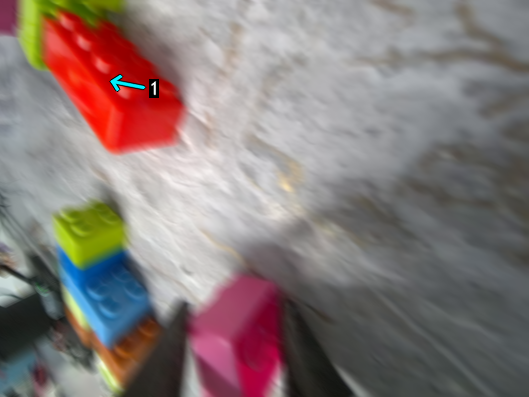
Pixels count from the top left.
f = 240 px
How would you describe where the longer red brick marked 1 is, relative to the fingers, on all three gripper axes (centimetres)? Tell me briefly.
Estimate: 4.7 cm to the left, 7.7 cm up and 3.2 cm forward.

